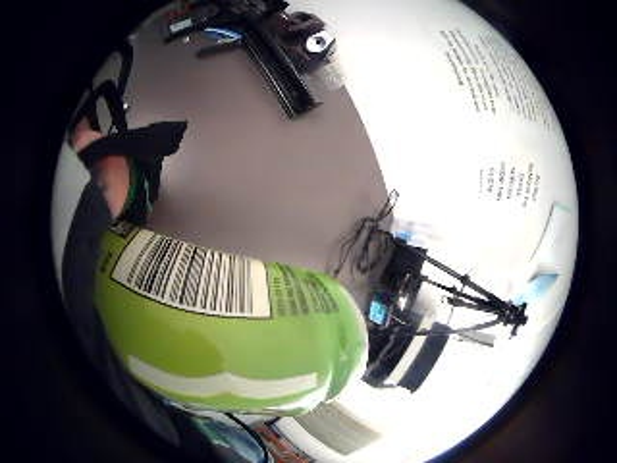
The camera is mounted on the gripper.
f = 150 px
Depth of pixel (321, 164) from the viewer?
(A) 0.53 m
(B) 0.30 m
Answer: B
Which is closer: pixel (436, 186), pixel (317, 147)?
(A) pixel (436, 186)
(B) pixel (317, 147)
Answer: B
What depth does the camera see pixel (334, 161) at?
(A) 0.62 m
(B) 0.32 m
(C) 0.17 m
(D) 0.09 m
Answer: B
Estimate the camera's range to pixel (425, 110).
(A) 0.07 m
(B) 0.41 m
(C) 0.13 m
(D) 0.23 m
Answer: D
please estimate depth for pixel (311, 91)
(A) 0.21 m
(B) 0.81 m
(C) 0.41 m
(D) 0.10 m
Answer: A
